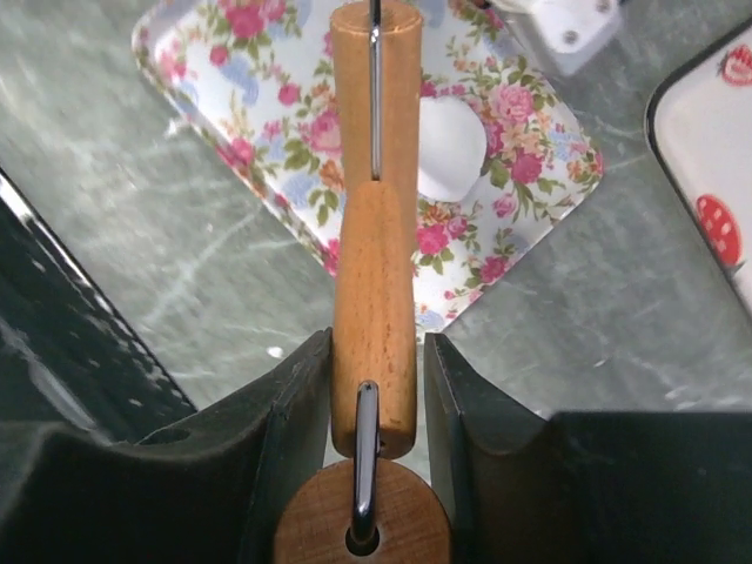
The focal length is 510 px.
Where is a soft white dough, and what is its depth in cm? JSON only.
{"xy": [451, 129], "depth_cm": 36.9}
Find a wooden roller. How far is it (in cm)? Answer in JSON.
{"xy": [375, 308], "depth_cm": 13.7}
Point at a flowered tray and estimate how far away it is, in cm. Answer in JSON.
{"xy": [234, 55], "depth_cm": 35.7}
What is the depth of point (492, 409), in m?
0.09
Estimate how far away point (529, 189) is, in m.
0.40
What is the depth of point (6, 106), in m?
0.34
